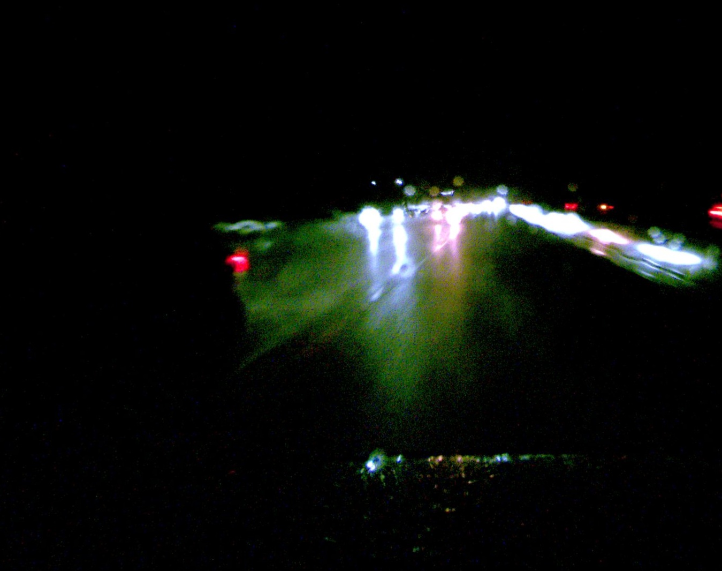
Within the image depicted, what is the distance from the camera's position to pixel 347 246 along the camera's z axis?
20481 mm

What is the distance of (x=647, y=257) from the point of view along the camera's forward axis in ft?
27.5

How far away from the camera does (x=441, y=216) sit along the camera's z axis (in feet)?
119

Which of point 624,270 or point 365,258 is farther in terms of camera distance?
point 365,258

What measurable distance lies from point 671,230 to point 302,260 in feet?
37.1

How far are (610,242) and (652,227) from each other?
442cm

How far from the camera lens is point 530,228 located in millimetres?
24994

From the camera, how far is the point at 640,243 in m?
8.86

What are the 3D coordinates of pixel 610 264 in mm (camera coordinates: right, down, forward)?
(5892, -385, 10850)

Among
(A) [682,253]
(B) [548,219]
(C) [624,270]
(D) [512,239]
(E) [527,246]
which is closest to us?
(A) [682,253]

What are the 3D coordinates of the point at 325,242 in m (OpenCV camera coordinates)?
(-1.59, -1.95, 23.14)

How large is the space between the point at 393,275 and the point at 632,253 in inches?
202

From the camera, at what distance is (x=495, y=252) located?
604 inches

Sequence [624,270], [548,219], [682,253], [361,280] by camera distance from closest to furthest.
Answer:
[682,253] < [624,270] < [361,280] < [548,219]

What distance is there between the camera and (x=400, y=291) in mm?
9487

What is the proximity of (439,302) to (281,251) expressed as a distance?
490 inches

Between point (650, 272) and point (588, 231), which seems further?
point (588, 231)

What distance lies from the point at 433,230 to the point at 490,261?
15.3 meters

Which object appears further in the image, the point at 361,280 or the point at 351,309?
the point at 361,280

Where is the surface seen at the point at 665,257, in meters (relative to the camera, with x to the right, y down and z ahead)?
(5.19, -0.38, 7.58)

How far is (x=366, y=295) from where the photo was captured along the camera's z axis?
939 cm

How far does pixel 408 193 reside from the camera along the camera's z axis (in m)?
37.3

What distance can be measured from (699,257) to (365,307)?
5.26 metres
